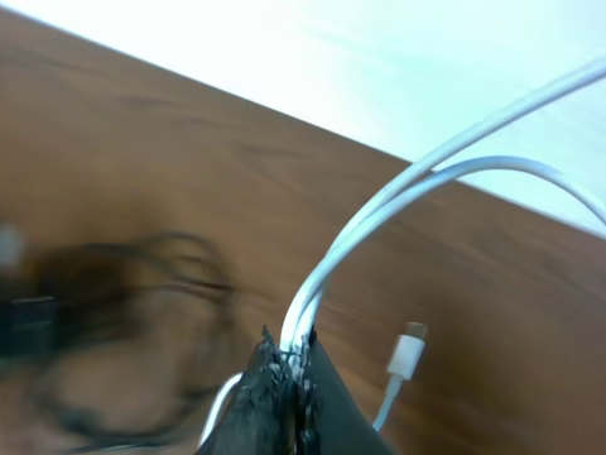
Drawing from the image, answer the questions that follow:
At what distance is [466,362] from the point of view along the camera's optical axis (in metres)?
0.44

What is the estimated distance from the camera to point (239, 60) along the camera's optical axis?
0.59m

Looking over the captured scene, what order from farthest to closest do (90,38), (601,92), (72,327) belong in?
(90,38) → (601,92) → (72,327)

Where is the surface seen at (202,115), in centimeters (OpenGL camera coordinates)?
(-15.1, 16.8, -60.7)

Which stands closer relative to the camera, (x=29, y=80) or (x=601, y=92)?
(x=601, y=92)

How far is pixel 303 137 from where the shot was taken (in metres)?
0.61

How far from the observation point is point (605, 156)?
49.4 cm

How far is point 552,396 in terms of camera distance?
1.431ft

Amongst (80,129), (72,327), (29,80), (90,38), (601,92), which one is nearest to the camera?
(72,327)

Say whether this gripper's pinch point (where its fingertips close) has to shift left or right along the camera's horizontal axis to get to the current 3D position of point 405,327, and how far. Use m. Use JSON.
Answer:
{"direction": "right", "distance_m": 0.118}

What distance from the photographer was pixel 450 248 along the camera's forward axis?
1.731 ft

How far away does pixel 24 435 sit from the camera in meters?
0.34

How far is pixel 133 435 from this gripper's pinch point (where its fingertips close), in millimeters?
333

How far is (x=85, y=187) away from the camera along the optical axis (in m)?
0.50

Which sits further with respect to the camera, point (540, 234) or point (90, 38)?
point (90, 38)

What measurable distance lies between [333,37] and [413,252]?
0.938ft

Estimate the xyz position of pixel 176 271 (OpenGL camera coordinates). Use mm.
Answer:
(-143, -49, -453)

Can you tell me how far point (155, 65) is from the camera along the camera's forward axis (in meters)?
0.66

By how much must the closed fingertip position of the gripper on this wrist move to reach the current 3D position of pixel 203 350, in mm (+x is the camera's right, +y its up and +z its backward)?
(-94, -89, -312)

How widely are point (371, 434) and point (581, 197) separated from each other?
0.60 m

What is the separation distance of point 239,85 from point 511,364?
514mm

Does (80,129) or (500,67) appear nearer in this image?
(500,67)

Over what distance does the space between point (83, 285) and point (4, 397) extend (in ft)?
0.40

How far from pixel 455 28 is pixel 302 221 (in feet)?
0.91

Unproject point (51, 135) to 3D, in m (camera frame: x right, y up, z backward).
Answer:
(-0.347, 0.126, -0.541)

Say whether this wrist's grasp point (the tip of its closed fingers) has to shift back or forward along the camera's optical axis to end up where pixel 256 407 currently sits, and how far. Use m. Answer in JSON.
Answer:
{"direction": "back", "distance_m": 0.029}

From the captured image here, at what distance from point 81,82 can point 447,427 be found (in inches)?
26.48
